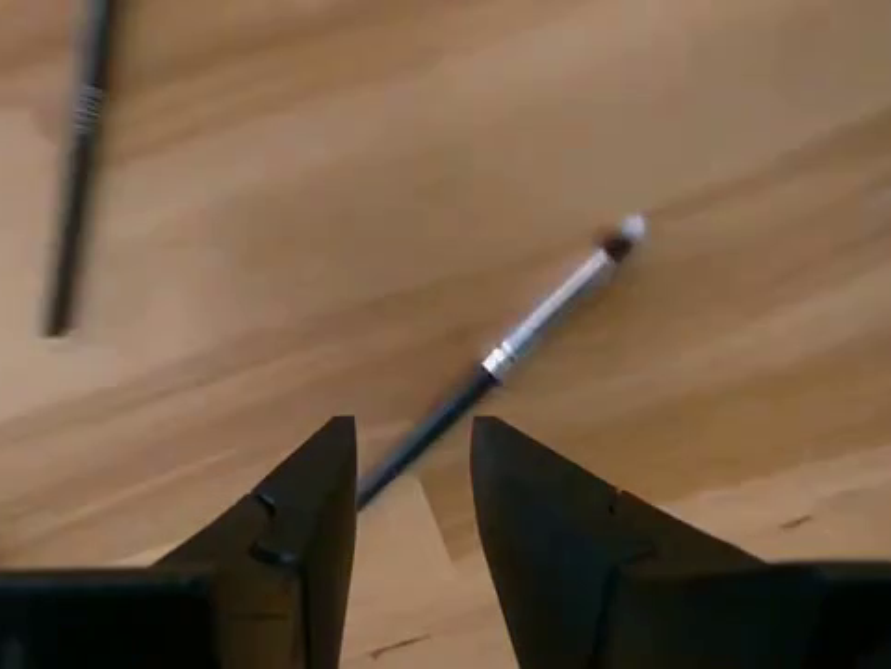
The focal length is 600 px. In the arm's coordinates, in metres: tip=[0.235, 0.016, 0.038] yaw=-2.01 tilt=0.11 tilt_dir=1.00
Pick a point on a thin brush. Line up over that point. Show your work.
Thin brush: at (522, 339)
Spot straight below the gripper: (430, 342)
Error right in the picture ~ 0.024 m
Error up in the picture ~ 0.001 m
Picture right, in the arm's axes = (cos(yaw), sin(yaw)) = (cos(-2.01), sin(-2.01)) = (-0.425, -0.905)
Picture up, in the arm's axes = (-sin(yaw), cos(yaw)) = (0.905, -0.425)
Move = error right * picture right + error up * picture up = 0.024 * (-0.425, -0.905) + 0.001 * (0.905, -0.425) = (-0.009, -0.022) m
New position = tip + move = (0.235, 0.016) + (-0.009, -0.022) = (0.226, -0.006) m
Length of the move = sqrt((-0.009)**2 + (-0.022)**2) = 0.024 m
Lined up already (within 0.02 m)? 0.024 >= 0.02, so no
